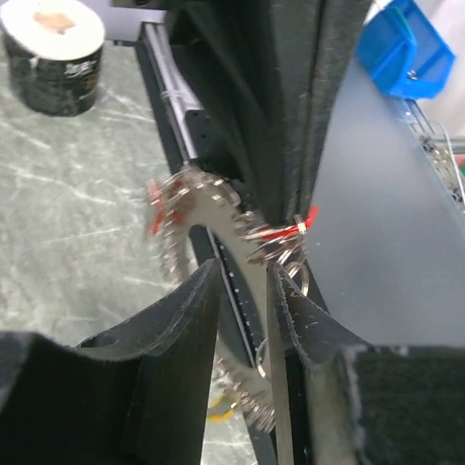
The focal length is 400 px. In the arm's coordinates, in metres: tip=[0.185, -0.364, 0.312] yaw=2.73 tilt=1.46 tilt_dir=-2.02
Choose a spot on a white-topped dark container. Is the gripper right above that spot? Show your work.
White-topped dark container: at (53, 34)
Spot straight below the gripper: (139, 396)
Offset right in the image ≈ -0.164 m
Offset up in the image ≈ 0.328 m
Image right, in the arm's axes = (cos(yaw), sin(yaw)) = (cos(2.73), sin(2.73)) = (-0.916, 0.400)
Image up, in the arm's axes = (-sin(yaw), cos(yaw)) = (-0.400, -0.916)
Move = offset right * image right + offset up * image up = -0.164 * (-0.916, 0.400) + 0.328 * (-0.400, -0.916) = (0.019, -0.366) m
New position = tip + move = (0.185, -0.364) + (0.019, -0.366) = (0.204, -0.730) m
Distance to move = sqrt(0.019^2 + (-0.366)^2) = 0.366 m
Lined up (within 0.02 m)? 0.366 >= 0.02, so no
